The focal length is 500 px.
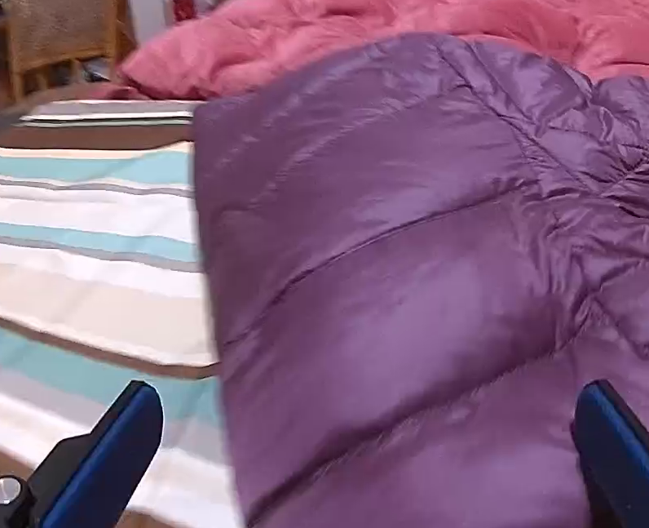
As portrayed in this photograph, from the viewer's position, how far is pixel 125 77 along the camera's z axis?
643 mm

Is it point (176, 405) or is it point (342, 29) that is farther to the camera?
point (342, 29)

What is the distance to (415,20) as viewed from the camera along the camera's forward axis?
728 mm

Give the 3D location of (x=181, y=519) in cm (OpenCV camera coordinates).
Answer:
(-5.9, 10.2, 17.8)

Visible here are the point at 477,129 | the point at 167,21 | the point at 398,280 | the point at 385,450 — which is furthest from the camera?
the point at 167,21

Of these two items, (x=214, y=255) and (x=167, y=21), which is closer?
(x=214, y=255)

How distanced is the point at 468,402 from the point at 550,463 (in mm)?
28

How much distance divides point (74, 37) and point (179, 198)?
1155 mm

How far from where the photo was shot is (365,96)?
0.247 meters

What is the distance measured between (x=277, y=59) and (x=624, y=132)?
0.500 meters

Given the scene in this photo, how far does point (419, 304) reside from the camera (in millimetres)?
150

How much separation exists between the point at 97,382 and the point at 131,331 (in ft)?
0.121

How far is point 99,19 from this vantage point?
112.1 centimetres

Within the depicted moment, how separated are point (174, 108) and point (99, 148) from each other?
93mm

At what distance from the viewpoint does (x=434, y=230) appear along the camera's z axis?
17.3 cm

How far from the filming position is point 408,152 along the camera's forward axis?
0.206m

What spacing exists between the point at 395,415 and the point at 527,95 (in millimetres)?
188

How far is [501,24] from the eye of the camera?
0.661m

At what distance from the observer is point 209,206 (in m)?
0.254

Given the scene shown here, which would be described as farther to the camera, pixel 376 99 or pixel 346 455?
pixel 376 99

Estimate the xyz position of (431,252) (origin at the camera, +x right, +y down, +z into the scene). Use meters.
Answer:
(0.036, -0.004, 0.166)

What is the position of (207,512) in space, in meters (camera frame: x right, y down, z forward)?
(-0.048, 0.099, 0.180)

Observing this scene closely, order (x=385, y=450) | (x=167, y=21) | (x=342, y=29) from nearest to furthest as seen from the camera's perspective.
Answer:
(x=385, y=450)
(x=342, y=29)
(x=167, y=21)
